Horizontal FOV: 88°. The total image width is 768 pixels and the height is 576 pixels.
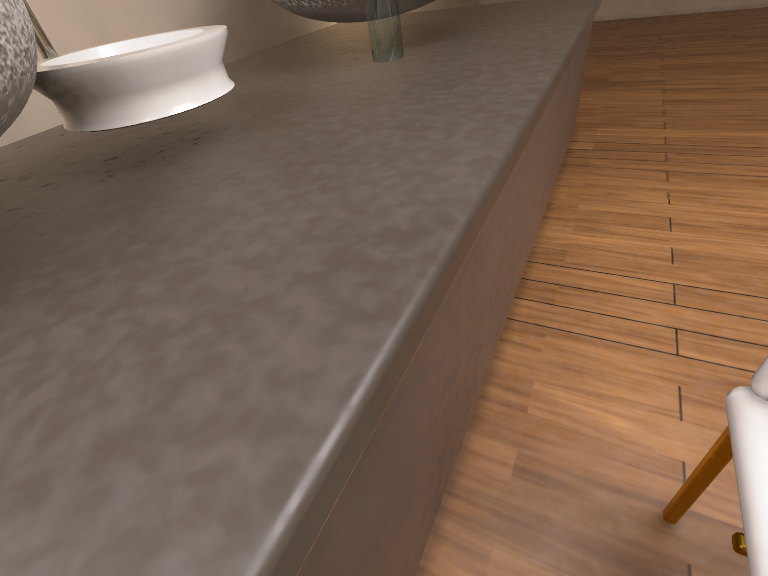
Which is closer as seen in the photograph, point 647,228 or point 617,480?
point 617,480

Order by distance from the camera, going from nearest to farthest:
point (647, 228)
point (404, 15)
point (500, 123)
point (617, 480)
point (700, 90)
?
point (500, 123) → point (617, 480) → point (647, 228) → point (404, 15) → point (700, 90)

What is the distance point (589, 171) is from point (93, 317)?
2548mm

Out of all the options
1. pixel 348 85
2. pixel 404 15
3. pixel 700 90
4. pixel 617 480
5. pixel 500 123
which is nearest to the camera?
pixel 500 123

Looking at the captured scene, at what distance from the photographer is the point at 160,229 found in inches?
30.85

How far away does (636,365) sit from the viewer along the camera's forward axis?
1.321 meters

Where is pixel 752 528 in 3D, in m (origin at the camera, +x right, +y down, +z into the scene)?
(0.506, 0.330, 0.546)

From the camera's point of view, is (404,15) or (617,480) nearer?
(617,480)

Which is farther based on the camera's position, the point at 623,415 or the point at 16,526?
the point at 623,415

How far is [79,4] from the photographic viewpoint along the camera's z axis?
5.717 feet

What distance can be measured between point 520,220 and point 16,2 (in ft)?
4.295

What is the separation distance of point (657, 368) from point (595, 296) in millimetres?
370

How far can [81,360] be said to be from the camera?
0.523m

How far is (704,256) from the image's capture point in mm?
1676

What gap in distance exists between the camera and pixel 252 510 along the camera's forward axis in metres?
0.345

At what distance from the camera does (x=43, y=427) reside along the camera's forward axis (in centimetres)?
44.6

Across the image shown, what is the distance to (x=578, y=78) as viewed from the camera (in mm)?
2365

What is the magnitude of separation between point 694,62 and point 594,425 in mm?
4194

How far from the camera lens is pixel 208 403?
1.443 feet

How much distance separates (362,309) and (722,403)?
4.153 feet

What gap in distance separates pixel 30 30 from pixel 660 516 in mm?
1674

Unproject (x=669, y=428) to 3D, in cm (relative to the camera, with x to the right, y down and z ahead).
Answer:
(82.3, 40.5, 114.7)

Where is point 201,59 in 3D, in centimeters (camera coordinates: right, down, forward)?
(-44.8, -56.1, 97.6)
